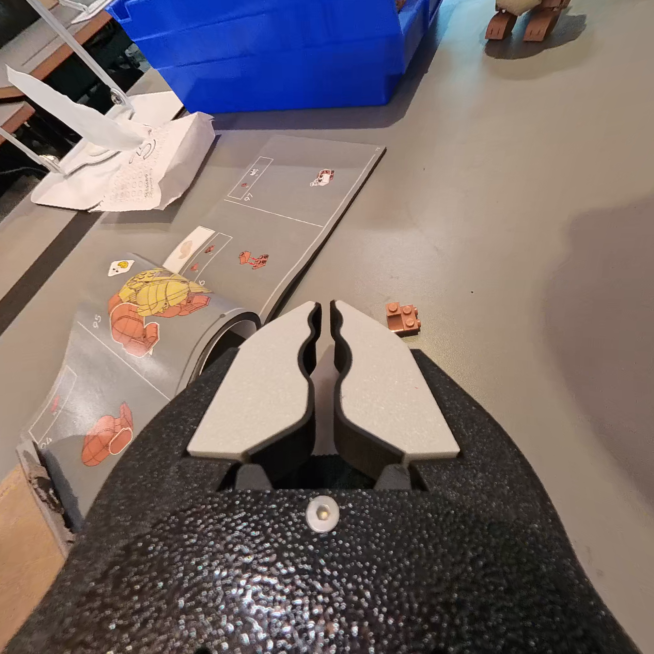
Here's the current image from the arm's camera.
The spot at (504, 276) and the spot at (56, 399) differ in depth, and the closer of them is the spot at (504, 276).
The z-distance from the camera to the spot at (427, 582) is 41 mm.
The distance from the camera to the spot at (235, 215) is 245 mm.
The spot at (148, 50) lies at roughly 292 mm from the camera.
